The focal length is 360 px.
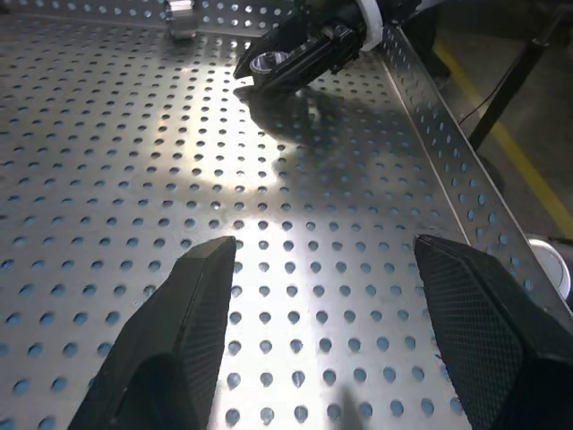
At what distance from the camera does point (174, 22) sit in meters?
0.33

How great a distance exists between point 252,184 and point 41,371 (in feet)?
0.49

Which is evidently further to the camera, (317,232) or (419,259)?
(317,232)

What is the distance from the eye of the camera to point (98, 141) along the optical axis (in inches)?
9.63

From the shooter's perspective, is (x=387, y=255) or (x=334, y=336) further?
(x=387, y=255)

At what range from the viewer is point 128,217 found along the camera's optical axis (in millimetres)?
207

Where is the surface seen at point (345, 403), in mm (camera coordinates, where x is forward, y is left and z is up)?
(156, -26, -83)

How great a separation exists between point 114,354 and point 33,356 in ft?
0.43

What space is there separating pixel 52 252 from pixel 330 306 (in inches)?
6.02

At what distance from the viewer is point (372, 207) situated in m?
0.23

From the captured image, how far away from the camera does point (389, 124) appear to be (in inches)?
11.85

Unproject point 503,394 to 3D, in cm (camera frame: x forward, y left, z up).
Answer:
(6.4, -4.0, -3.2)

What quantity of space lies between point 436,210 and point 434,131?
7.5 centimetres

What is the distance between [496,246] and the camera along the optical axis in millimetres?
206

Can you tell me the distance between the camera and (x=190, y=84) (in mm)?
301

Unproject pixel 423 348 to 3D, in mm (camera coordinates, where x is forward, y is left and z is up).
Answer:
(175, -68, -65)

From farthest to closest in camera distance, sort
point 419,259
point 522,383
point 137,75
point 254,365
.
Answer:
1. point 137,75
2. point 254,365
3. point 419,259
4. point 522,383

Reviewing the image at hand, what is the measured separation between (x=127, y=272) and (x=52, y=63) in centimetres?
23.5

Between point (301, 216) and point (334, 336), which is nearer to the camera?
point (334, 336)

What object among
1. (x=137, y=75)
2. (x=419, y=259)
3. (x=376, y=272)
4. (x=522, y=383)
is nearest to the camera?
(x=522, y=383)

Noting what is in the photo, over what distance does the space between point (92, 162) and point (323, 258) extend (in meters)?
0.17

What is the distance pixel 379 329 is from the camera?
7.06 inches

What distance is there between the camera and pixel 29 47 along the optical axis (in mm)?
312
